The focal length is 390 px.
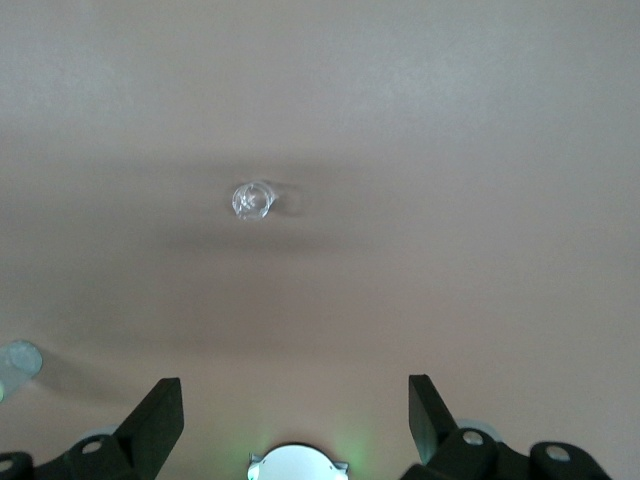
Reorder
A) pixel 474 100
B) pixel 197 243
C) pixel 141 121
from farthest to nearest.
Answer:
pixel 197 243, pixel 141 121, pixel 474 100

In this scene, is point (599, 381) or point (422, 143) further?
point (599, 381)

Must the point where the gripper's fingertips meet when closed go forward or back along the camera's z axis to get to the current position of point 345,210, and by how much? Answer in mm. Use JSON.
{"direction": "forward", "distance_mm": 413}

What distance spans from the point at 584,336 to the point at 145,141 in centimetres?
74.4

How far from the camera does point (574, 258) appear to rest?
576 millimetres

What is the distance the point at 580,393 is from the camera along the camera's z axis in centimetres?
64.7

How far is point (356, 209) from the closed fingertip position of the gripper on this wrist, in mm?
429

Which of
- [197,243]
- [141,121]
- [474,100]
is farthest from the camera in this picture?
[197,243]

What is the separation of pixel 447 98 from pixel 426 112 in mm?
32

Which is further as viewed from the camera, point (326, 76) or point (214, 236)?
point (214, 236)

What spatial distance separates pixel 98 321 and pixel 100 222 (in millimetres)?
182

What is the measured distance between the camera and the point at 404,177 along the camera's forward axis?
556mm

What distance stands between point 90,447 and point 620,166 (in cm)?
66.1

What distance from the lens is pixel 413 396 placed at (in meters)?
0.14

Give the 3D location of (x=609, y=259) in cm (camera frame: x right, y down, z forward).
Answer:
(42.9, 2.7, 57.3)

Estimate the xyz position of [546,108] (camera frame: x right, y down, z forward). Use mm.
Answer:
(301, -179, 516)

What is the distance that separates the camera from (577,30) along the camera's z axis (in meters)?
0.49

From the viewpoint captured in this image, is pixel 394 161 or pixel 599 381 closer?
pixel 394 161

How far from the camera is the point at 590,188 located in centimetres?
54.4

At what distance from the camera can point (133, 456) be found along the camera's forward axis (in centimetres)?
11.2

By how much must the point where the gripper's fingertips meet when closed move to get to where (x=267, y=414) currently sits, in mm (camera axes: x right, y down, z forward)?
(-89, 256, 539)

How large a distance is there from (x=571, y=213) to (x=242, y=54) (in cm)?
51.6

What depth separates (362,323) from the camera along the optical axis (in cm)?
63.3

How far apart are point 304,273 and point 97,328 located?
0.38m

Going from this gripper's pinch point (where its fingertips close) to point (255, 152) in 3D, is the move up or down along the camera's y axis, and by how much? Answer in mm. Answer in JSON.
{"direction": "up", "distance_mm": 188}

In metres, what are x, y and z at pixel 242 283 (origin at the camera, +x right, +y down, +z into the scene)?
(-0.129, 0.068, 0.624)

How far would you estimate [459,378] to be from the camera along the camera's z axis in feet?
2.15
